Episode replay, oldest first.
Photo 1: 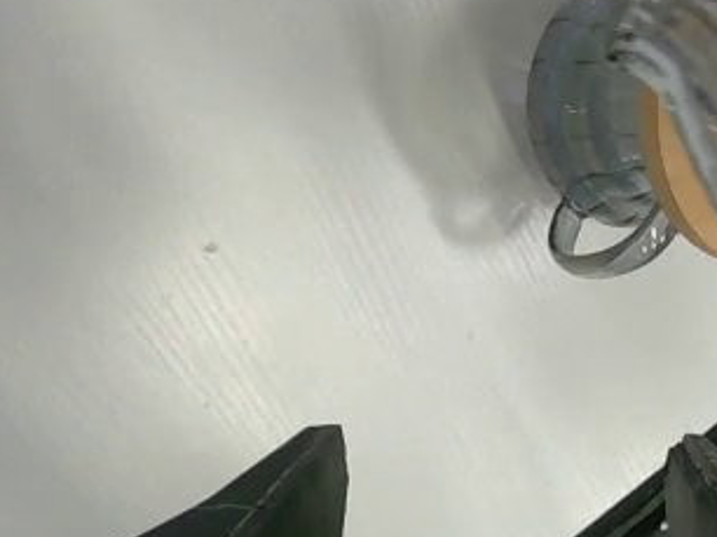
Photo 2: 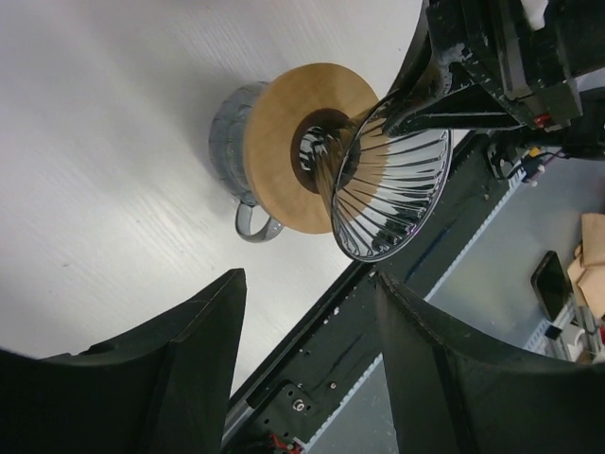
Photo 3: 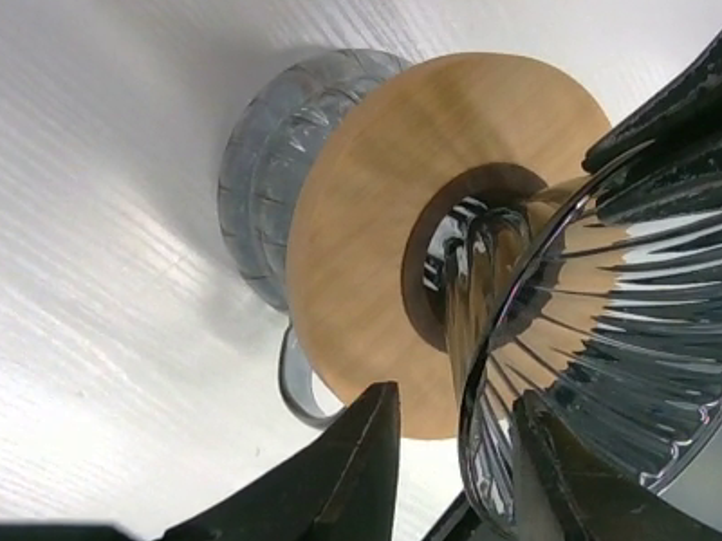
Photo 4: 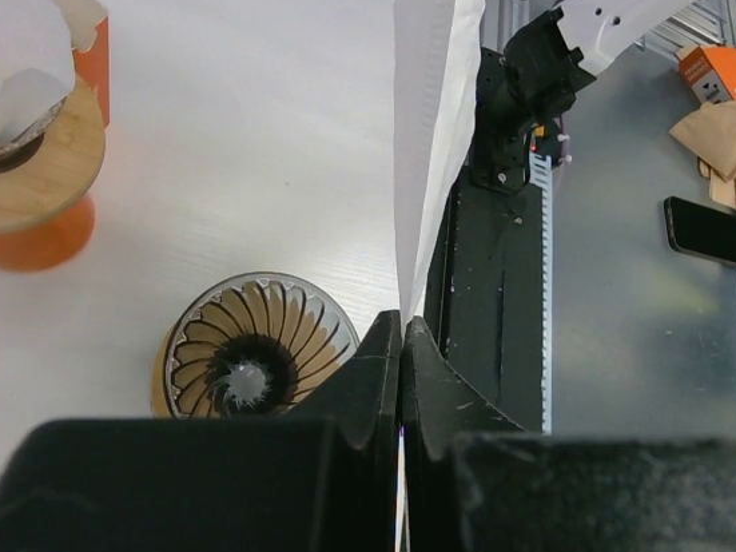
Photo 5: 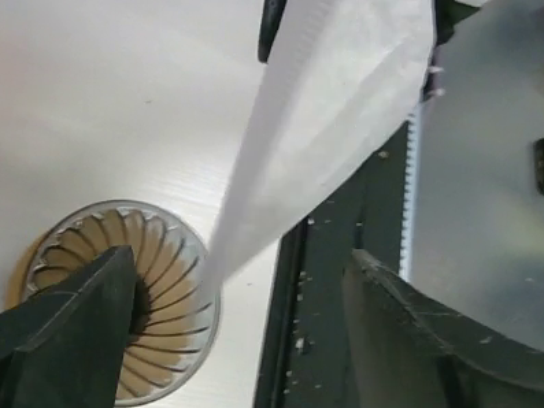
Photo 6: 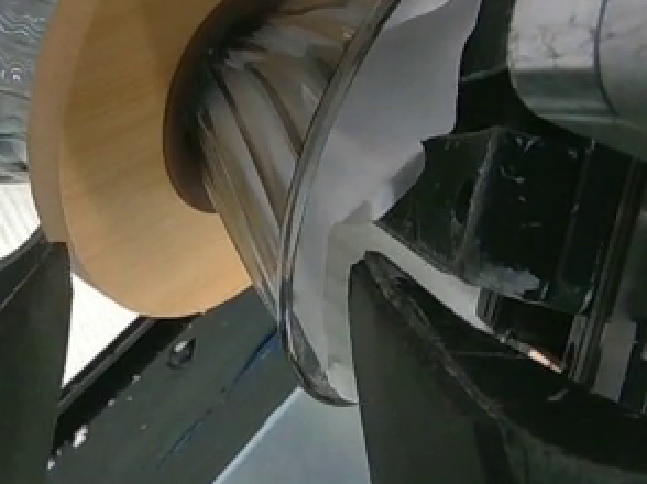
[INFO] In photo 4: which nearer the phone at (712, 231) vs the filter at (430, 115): filter
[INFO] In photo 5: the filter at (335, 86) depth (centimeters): 12.7
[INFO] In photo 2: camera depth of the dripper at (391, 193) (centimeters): 26.8
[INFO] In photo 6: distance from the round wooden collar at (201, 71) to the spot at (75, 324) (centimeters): 19.3
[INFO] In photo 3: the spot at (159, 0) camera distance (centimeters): 25.1
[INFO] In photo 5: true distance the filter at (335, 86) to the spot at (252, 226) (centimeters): 4.0
